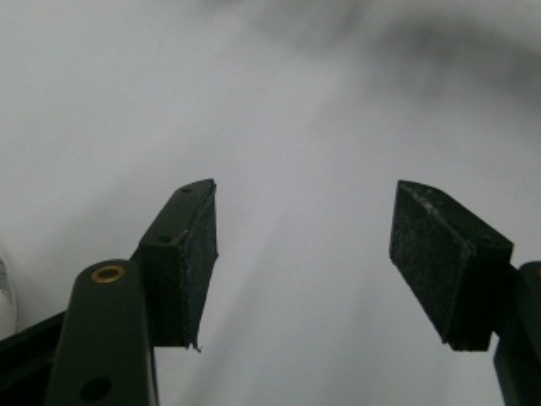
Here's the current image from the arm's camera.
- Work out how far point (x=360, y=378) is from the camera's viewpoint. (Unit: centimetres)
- 17 centimetres
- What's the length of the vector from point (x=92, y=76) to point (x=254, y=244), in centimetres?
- 14 centimetres
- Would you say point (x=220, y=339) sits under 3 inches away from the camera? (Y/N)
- N
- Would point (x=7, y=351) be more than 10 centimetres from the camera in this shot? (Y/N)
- N
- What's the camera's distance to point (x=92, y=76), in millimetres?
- 218 millimetres
